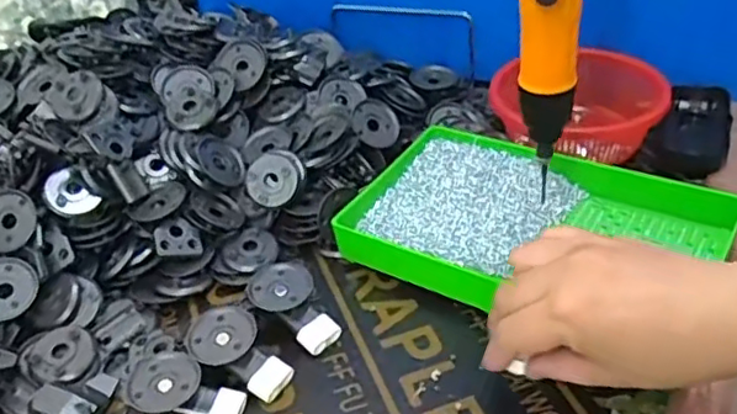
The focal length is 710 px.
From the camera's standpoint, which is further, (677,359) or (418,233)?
(418,233)

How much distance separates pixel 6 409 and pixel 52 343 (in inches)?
1.84

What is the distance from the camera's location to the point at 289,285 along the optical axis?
0.479 metres

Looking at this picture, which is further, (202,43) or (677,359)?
(202,43)

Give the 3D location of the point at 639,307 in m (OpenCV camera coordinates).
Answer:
(0.128, 0.048, 0.336)

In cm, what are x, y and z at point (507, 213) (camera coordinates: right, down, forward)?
(10.2, 0.5, 51.9)

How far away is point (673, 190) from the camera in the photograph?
492mm

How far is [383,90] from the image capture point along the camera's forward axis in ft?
2.009

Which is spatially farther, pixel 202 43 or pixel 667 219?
pixel 202 43

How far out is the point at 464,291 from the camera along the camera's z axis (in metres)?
0.460

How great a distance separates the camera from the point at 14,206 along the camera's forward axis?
0.498 meters

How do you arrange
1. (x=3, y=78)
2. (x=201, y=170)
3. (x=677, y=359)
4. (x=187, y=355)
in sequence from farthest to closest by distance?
1. (x=3, y=78)
2. (x=201, y=170)
3. (x=187, y=355)
4. (x=677, y=359)

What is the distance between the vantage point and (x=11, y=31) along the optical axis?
2.548ft

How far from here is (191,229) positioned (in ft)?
1.707

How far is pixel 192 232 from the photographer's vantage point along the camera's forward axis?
521 mm

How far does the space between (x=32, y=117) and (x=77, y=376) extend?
0.692ft

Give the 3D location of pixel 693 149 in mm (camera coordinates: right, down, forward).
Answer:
(258, -46, 563)

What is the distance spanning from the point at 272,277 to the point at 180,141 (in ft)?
0.474

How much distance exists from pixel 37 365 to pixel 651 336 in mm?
367

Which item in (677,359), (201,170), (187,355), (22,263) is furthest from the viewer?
(201,170)

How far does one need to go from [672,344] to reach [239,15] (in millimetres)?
480

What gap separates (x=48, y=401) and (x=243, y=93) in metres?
0.280

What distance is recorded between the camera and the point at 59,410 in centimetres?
42.1
